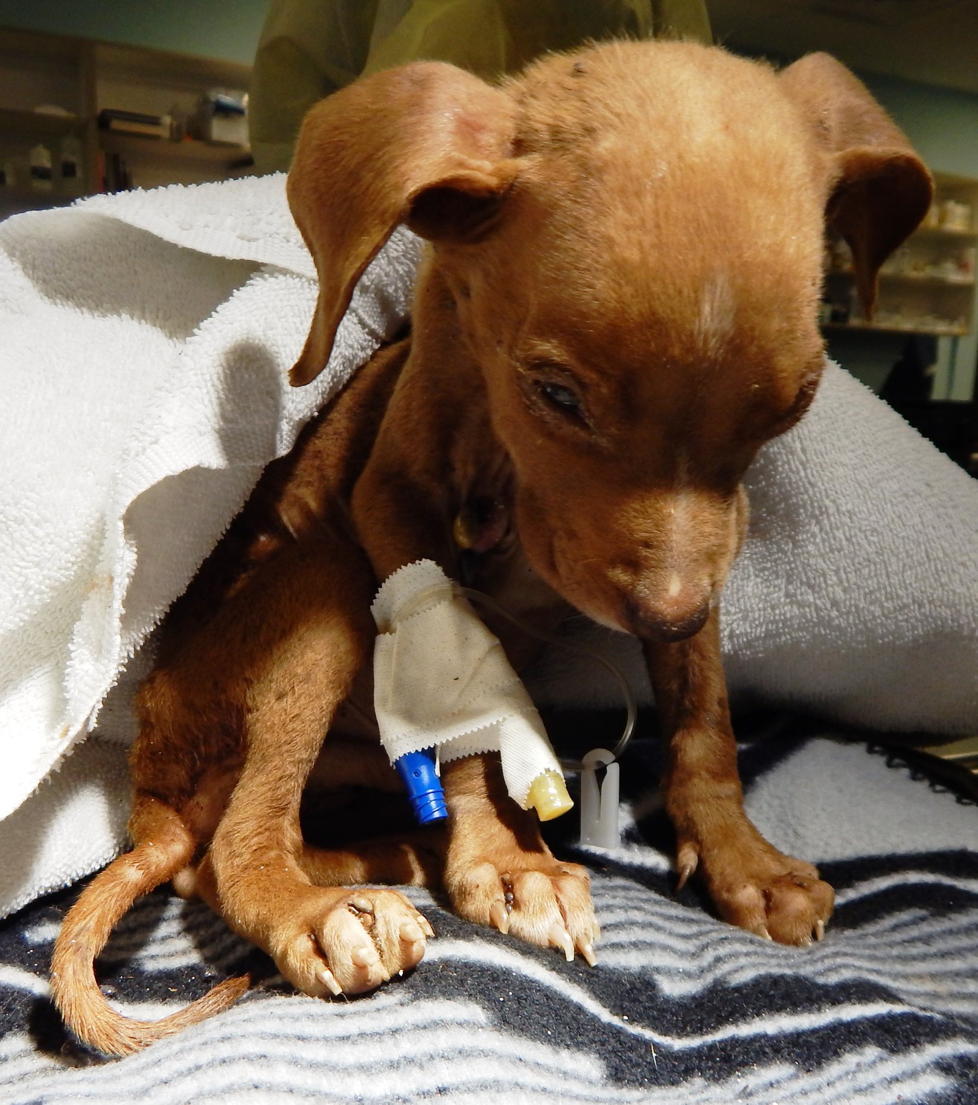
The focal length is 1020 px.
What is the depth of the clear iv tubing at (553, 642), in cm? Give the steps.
Edge pixels: (469, 587), (577, 773)
Actual size ≈ 5.3 cm
Apparent size = √((577 − 469)² + (773 − 587)²) = 215 px
Depth = focal length × actual size / apparent size = 1020 × 5.3 / 215 = 25.1 cm
